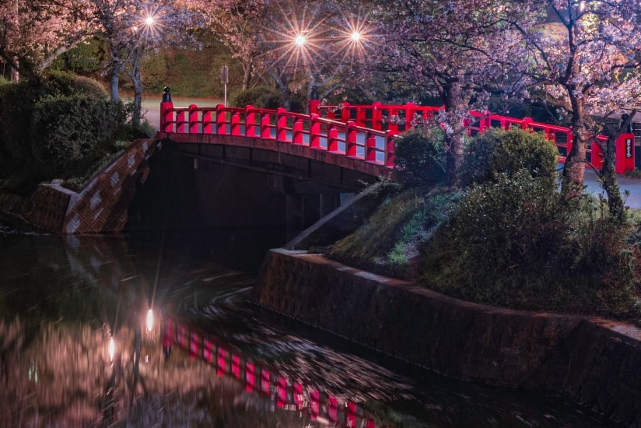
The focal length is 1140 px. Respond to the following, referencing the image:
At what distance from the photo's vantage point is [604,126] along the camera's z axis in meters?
23.2

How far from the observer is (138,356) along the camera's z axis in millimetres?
18162

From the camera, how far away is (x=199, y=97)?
4640 centimetres

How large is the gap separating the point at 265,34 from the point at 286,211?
6.34m

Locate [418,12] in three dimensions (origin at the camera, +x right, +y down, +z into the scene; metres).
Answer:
(1.60, -3.27, 18.24)

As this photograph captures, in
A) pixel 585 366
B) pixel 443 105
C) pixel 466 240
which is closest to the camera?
pixel 585 366

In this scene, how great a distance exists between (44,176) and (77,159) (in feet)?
4.16

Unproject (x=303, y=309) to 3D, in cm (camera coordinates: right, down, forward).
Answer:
(-28, 159, 1925)

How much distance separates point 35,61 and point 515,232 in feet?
73.4

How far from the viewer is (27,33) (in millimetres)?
33060

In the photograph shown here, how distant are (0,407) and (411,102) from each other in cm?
1391

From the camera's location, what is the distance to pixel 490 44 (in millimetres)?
17938

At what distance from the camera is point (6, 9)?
1282 inches

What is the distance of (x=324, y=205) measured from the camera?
87.2 feet

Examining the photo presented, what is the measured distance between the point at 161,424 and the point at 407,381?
3.32 meters

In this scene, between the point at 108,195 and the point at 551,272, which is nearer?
the point at 551,272

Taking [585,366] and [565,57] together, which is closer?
[585,366]

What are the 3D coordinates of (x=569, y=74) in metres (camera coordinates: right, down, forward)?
(3.68, -2.06, 16.60)

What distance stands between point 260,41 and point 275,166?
8110 millimetres

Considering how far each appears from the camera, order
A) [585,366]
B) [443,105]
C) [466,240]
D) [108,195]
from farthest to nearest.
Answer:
[108,195] > [443,105] > [466,240] > [585,366]

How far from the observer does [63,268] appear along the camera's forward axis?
990 inches

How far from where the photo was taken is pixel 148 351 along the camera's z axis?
1849 cm

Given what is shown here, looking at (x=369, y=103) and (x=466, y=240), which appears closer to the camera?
(x=466, y=240)
